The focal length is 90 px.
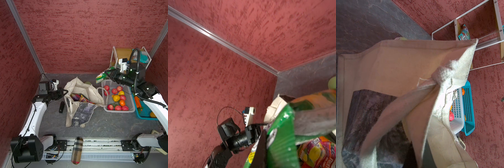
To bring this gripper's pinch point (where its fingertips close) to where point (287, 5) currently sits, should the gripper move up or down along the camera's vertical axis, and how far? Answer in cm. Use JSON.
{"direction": "up", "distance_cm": 35.6}

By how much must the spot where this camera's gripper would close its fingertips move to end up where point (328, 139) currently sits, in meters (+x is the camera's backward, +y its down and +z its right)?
(-0.218, 0.142, 0.269)

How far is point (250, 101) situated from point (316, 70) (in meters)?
0.540

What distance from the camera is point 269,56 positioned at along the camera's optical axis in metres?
0.758

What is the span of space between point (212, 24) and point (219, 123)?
2.040 feet

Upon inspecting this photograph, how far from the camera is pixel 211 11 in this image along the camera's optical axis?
0.549m

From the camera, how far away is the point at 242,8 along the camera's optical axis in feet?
1.514

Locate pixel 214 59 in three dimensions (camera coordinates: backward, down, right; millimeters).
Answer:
(-736, -169, -267)

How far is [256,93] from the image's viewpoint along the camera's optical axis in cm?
84.3

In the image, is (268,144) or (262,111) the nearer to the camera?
(268,144)

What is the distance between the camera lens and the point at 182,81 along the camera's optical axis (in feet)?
2.118

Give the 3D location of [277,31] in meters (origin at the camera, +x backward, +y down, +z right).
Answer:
(-0.507, -0.275, 0.142)

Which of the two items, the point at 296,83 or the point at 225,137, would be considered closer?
the point at 225,137

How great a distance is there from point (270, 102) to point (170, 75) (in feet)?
2.419

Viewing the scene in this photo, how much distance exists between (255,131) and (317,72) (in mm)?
473

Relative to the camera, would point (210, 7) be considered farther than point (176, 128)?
No

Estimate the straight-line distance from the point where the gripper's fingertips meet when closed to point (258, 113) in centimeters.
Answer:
76.0

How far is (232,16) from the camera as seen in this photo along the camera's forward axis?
526mm

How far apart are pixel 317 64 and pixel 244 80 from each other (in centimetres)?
54.8

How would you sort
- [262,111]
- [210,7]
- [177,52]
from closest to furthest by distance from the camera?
[210,7] < [177,52] < [262,111]

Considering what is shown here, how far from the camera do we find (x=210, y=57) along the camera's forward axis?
28.58 inches

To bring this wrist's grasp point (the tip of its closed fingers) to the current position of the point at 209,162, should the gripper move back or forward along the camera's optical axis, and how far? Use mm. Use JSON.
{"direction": "forward", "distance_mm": 305}

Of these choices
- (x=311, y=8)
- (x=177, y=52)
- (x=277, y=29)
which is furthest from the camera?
(x=177, y=52)

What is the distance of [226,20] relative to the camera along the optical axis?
0.570 metres

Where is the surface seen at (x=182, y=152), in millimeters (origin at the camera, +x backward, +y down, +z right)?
(-606, 360, -388)

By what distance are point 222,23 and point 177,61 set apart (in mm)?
350

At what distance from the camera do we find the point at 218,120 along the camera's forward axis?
696 millimetres
